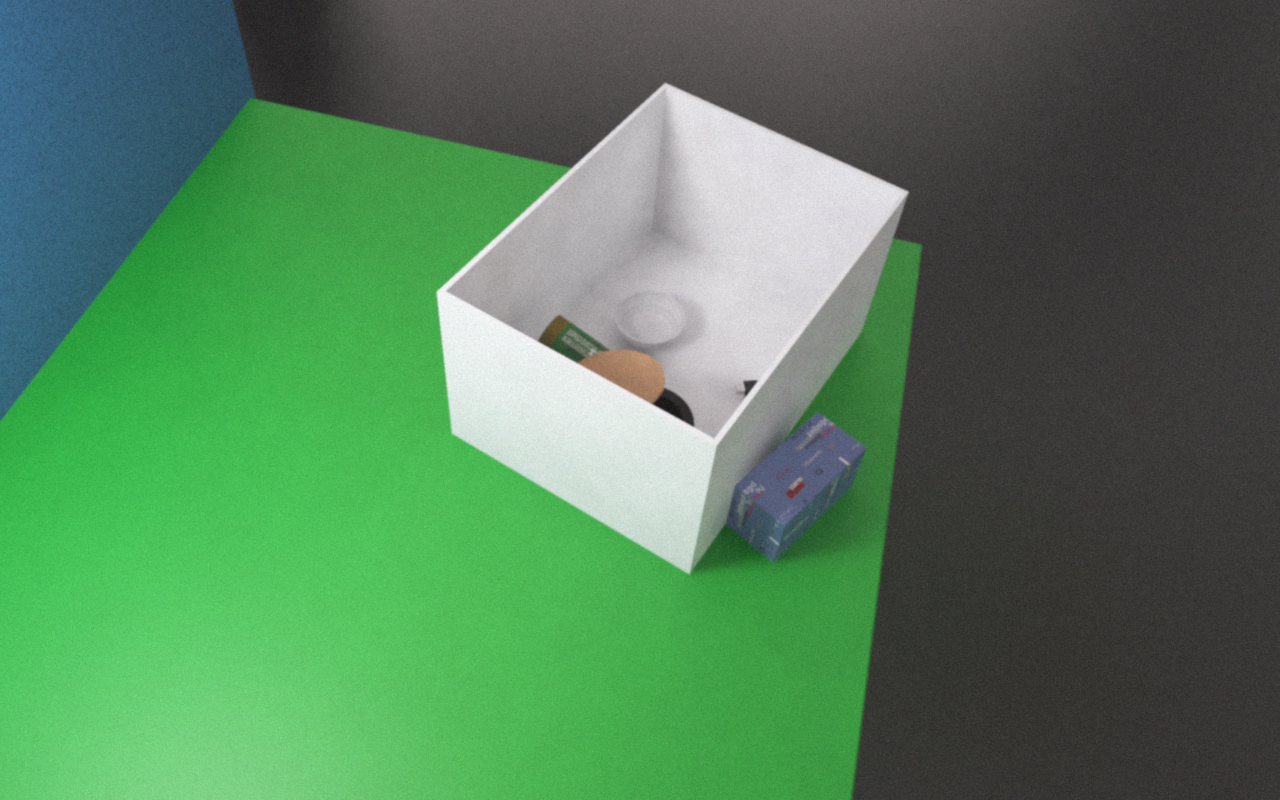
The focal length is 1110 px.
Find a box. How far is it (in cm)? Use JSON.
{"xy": [794, 486], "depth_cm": 110.0}
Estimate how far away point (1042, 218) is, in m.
2.490
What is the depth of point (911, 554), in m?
1.923
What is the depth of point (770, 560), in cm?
112.8
